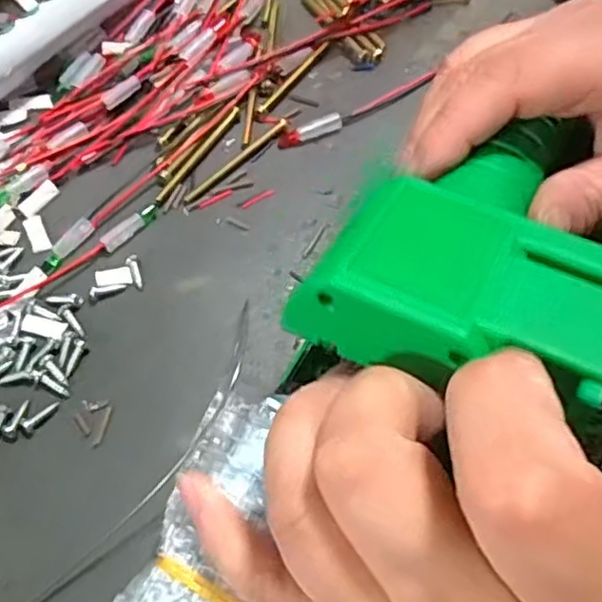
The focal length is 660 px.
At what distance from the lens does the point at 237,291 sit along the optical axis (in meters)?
0.25

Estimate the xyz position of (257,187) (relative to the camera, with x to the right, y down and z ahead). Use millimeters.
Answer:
(-19, -47, 275)

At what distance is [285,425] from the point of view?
155mm

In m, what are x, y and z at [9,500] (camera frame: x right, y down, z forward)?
(-0.100, 0.068, 0.218)

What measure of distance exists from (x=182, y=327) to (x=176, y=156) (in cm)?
8.0

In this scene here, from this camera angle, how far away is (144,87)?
29.7 centimetres

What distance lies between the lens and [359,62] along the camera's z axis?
0.30 meters

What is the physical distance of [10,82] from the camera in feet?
0.93

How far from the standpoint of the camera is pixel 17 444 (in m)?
0.23

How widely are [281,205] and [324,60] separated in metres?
0.08

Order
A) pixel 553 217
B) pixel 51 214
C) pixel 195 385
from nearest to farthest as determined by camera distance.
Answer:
1. pixel 553 217
2. pixel 195 385
3. pixel 51 214

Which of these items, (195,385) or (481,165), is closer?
(481,165)

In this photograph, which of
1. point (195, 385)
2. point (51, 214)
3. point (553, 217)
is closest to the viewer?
point (553, 217)

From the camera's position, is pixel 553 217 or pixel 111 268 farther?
pixel 111 268

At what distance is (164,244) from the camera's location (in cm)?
26.2

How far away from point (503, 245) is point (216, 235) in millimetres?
125

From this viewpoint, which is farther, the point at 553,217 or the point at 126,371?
the point at 126,371

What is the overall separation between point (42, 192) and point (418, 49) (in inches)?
7.09

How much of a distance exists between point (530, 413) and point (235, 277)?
15.6 centimetres

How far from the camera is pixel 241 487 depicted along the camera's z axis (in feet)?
0.58

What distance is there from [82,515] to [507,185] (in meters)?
0.17

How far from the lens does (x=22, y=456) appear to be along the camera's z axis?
224mm

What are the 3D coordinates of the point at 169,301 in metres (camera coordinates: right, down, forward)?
(-0.051, 0.000, 0.251)
